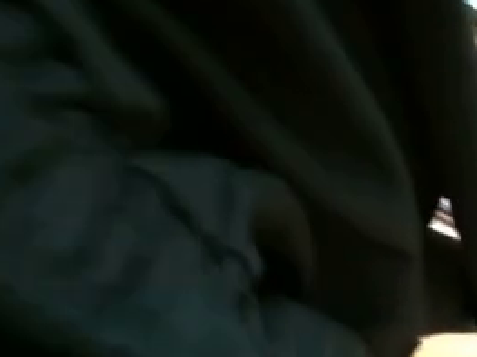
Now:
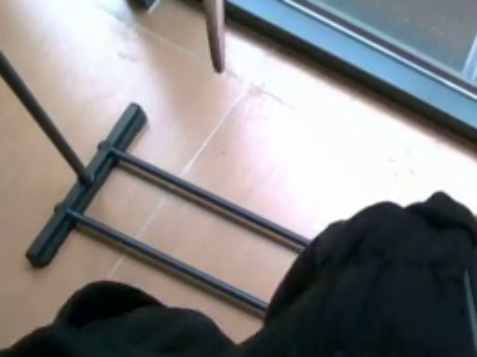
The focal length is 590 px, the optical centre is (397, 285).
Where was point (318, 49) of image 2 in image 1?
out of view
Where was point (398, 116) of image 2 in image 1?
out of view
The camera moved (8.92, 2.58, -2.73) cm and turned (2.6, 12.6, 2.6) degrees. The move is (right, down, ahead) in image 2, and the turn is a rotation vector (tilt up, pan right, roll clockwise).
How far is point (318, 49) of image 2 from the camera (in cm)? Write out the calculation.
Same point in image 1: out of view, so can't triangulate
Depth ≈ 130.6 cm
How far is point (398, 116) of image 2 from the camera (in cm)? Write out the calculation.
Same point in image 1: out of view, so can't triangulate
Depth ≈ 135.0 cm
